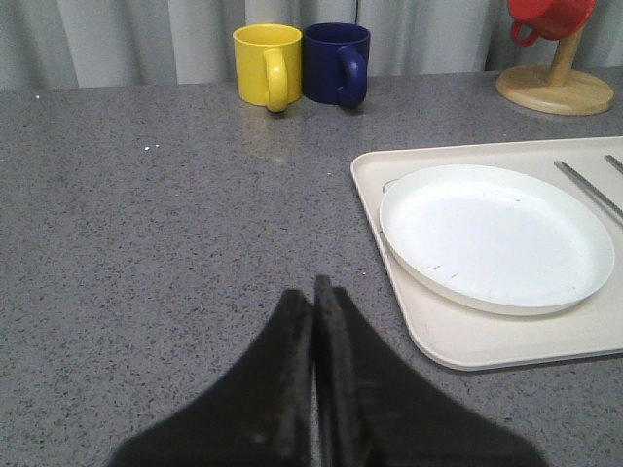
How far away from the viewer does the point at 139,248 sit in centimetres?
40.0

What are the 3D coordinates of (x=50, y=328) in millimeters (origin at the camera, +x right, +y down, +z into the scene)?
(-182, 81, 335)

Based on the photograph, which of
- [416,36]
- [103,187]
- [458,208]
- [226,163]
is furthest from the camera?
[416,36]

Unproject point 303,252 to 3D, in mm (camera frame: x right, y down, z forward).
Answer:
(-8, 34, 398)

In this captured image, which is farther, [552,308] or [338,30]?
[338,30]

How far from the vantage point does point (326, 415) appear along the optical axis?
0.095 metres

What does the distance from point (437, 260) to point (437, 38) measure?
422 millimetres

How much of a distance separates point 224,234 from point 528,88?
0.469 m

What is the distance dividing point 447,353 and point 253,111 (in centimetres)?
40.3

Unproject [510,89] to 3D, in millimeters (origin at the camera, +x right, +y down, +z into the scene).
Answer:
(265, -164, 642)

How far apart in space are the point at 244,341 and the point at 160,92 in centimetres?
44.6

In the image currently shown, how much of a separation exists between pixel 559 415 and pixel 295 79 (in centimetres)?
47.5

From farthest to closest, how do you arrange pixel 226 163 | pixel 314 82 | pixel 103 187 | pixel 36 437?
1. pixel 314 82
2. pixel 226 163
3. pixel 103 187
4. pixel 36 437

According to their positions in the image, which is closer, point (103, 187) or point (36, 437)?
point (36, 437)

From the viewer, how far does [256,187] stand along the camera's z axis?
1.558 feet

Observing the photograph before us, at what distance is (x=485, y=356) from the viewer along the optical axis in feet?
1.038

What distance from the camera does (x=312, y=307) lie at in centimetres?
12.2

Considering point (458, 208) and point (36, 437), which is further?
point (458, 208)

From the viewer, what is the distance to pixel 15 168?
49.9cm

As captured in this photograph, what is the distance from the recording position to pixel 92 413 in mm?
286

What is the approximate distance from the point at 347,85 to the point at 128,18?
0.310 meters

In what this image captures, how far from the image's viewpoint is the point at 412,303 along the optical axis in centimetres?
35.3

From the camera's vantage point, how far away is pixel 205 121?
0.590 meters
